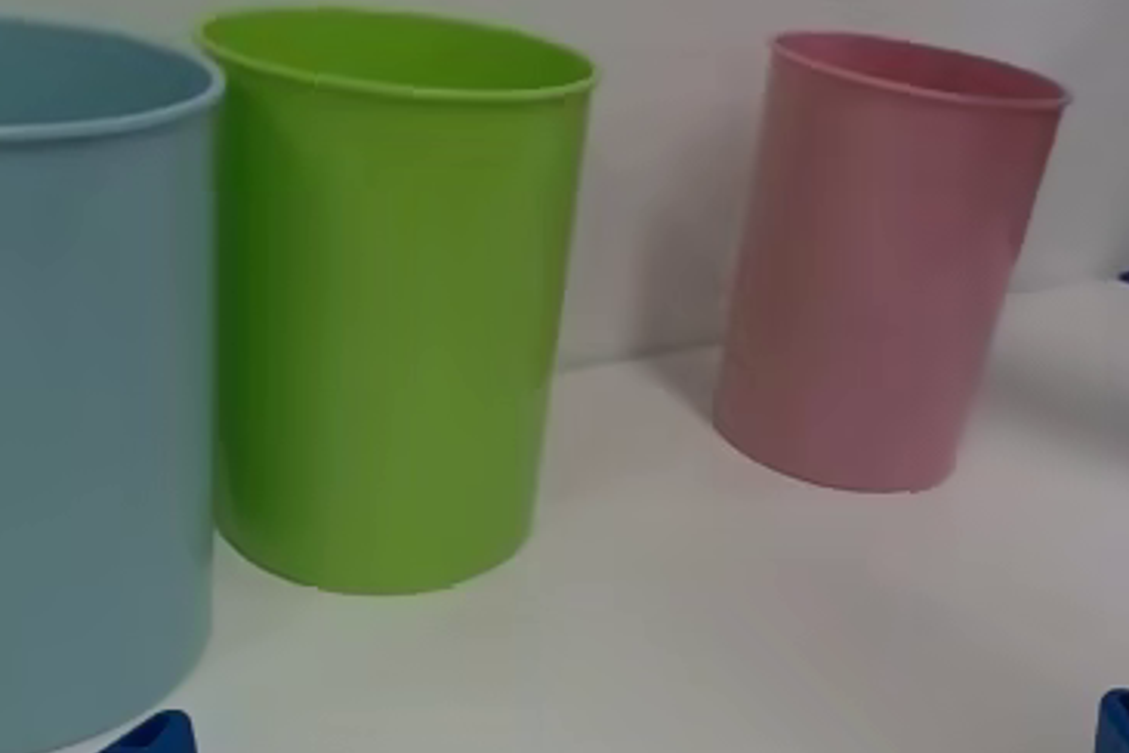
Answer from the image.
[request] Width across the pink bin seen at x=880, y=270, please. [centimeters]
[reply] 13.9 centimeters
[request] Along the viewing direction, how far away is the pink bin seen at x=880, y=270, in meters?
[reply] 0.586 meters
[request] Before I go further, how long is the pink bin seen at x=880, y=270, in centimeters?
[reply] 25.0 centimeters
